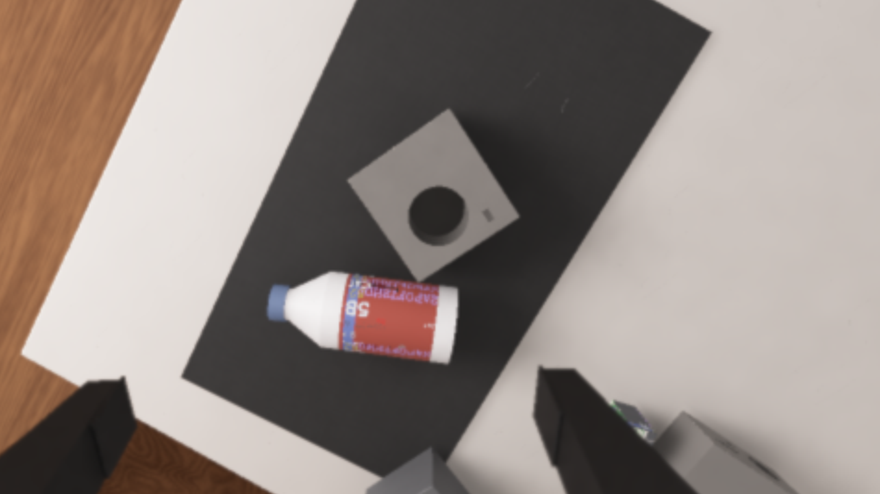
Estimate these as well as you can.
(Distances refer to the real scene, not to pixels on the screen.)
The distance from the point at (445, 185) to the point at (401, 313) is 10.4 cm.
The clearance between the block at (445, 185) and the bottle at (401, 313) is 0.9 cm.
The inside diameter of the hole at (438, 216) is 4.4 cm.
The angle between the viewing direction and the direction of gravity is 11 deg.
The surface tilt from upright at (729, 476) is 90 deg.
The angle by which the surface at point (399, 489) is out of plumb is 0 deg.
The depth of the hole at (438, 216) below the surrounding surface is 4.6 cm.
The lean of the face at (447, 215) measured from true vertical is 89 deg.
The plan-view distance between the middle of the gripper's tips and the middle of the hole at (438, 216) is 2.9 cm.
